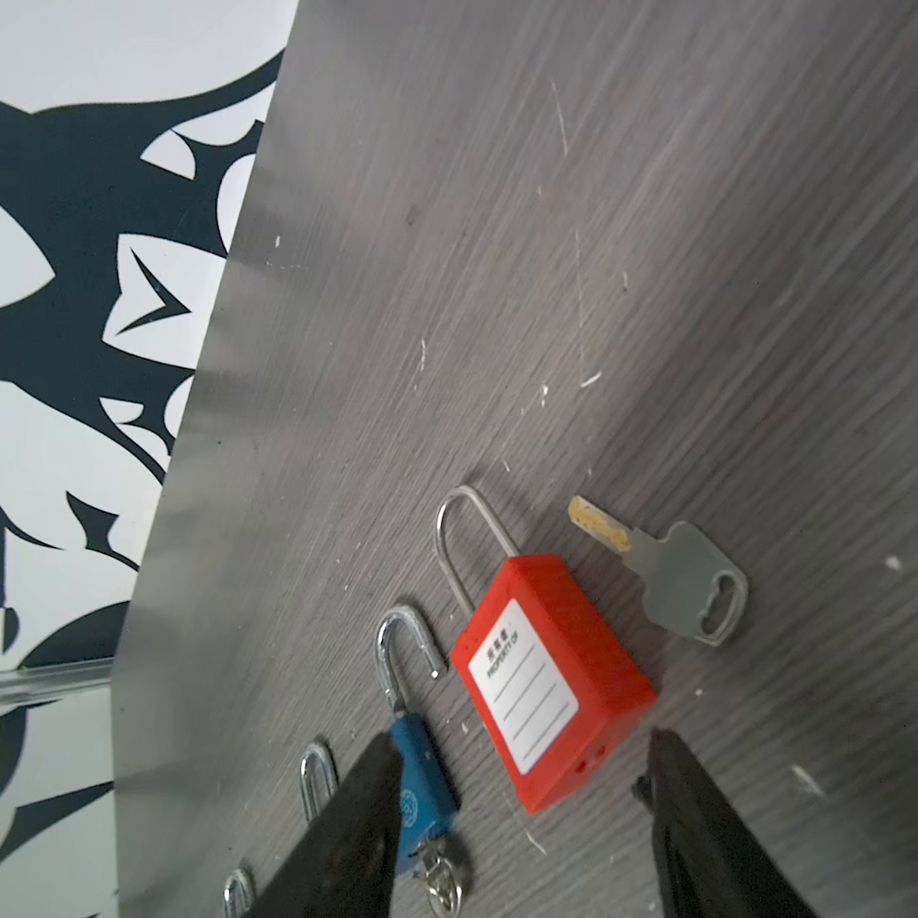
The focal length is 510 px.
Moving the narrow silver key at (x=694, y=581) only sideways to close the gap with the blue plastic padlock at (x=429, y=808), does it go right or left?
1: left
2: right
1

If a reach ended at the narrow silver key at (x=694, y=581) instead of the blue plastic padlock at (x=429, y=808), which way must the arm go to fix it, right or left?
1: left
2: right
1

